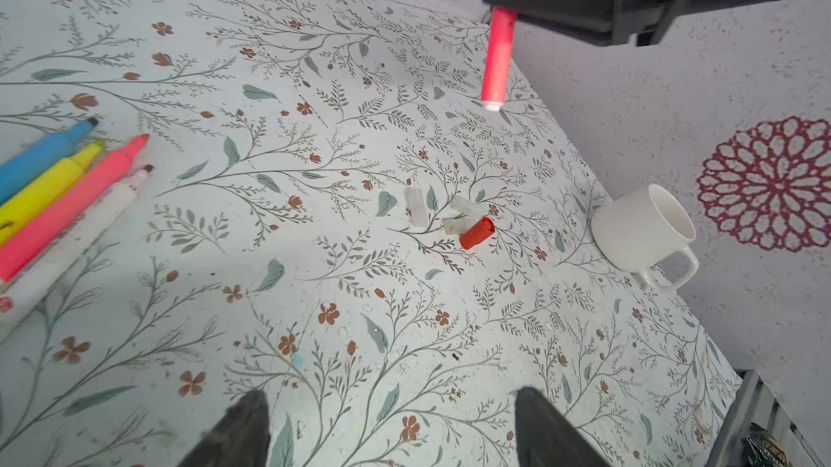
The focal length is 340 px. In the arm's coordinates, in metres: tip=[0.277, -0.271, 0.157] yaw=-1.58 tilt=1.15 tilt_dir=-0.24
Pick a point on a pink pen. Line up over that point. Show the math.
Pink pen: at (501, 48)
Going straight down, the gripper lands at: (274, 447)
Error right in the picture ≈ 0.070 m
Error up in the picture ≈ 0.195 m
Picture right, in the arm's axes = (cos(yaw), sin(yaw)) = (cos(-1.58), sin(-1.58)) = (-0.009, -1.000)
Picture up, in the arm's axes = (-sin(yaw), cos(yaw)) = (1.000, -0.009)
Move = error right · picture right + error up · picture up = 0.070 · (-0.009, -1.000) + 0.195 · (1.000, -0.009) = (0.194, -0.072) m
Target = tip + move = (0.277, -0.271) + (0.194, -0.072) = (0.471, -0.343) m
Length of the move = √(0.194² + (-0.072)²) = 0.207 m
Lined up before the move (within 0.02 m)? 0.207 ≥ 0.02, so no
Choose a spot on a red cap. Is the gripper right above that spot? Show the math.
Red cap: at (484, 228)
Going straight down, the gripper lands at: (274, 447)
Error right in the picture ≈ 0.161 m
Error up in the picture ≈ 0.172 m
Picture right, in the arm's axes = (cos(yaw), sin(yaw)) = (cos(-1.58), sin(-1.58)) = (-0.009, -1.000)
Picture up, in the arm's axes = (-sin(yaw), cos(yaw)) = (1.000, -0.009)
Move = error right · picture right + error up · picture up = 0.161 · (-0.009, -1.000) + 0.172 · (1.000, -0.009) = (0.171, -0.163) m
Target = tip + move = (0.277, -0.271) + (0.171, -0.163) = (0.448, -0.434) m
Length of the move = √(0.171² + (-0.163)²) = 0.236 m
Lined up (within 0.02 m)? 0.236 ≥ 0.02, so no
